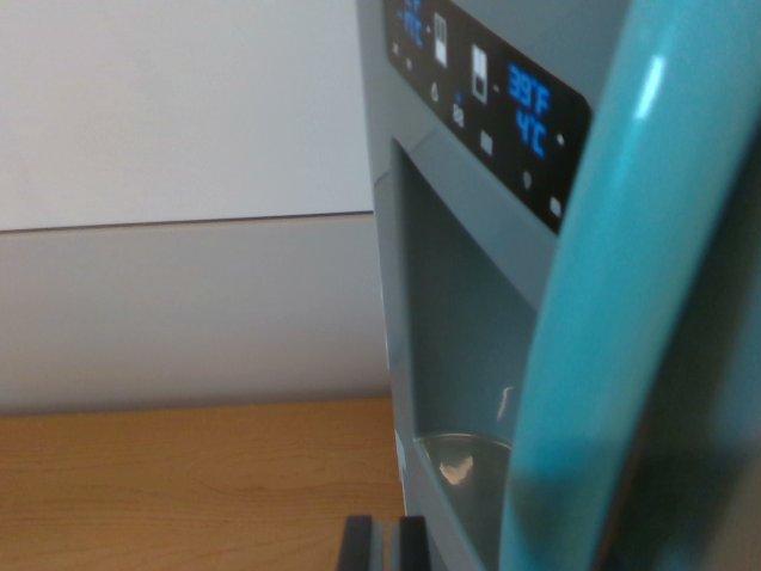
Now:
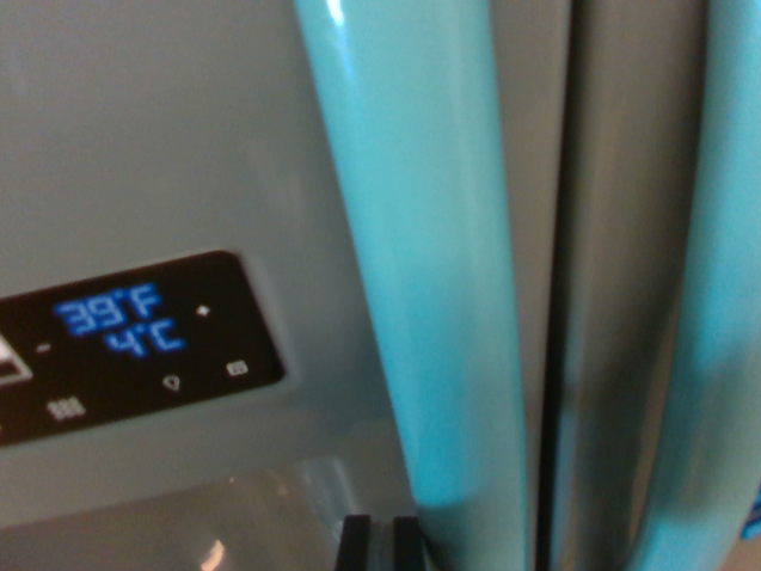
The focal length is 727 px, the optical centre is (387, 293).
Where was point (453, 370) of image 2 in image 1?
out of view
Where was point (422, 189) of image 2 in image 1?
out of view
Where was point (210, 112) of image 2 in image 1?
out of view
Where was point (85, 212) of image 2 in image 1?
out of view
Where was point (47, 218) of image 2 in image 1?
out of view
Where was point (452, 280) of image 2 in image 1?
out of view
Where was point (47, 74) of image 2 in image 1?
out of view
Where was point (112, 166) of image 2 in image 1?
out of view
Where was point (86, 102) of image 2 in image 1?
out of view
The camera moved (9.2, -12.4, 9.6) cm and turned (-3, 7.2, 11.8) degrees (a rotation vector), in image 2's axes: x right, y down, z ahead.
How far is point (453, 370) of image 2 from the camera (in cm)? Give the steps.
Match in image 1: out of view, so can't triangulate
Estimated depth ≈ 11.5 cm
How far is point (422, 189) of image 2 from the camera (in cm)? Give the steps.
Match in image 1: out of view, so can't triangulate
Estimated depth ≈ 10.0 cm
